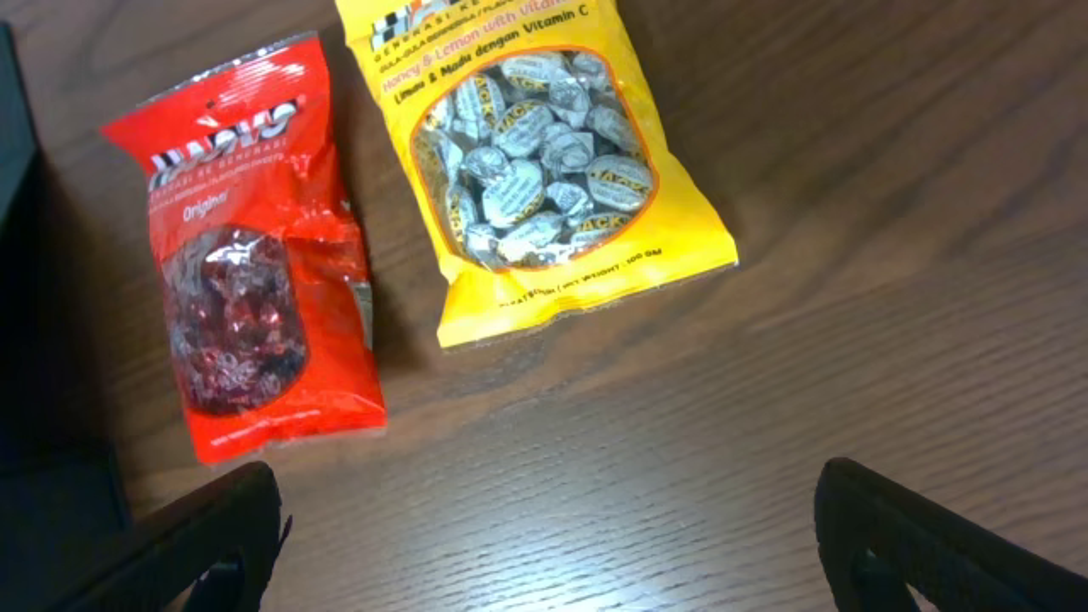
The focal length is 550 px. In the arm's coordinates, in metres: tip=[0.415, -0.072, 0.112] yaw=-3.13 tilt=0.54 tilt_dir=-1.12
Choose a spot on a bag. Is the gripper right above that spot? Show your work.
Bag: pixel (228, 138)
Going straight down, the gripper lands at: (619, 411)
Offset right in the picture ≈ -0.169 m
Offset up in the picture ≈ 0.114 m
Picture right, in the arm's axes = (cos(yaw), sin(yaw)) = (cos(-3.13), sin(-3.13)) = (-1.000, -0.012)
Picture up, in the arm's axes = (-sin(yaw), cos(yaw)) = (0.012, -1.000)
Move = offset right × picture right + offset up × picture up = -0.169 × (-1.000, -0.012) + 0.114 × (0.012, -1.000) = (0.170, -0.112) m
New position = tip + move = (0.415, -0.072) + (0.170, -0.112) = (0.585, -0.184) m
Length of the move = √(0.170² + (-0.112)²) = 0.204 m
Lined up (within 0.02 m)? 0.204 ≥ 0.02, so no
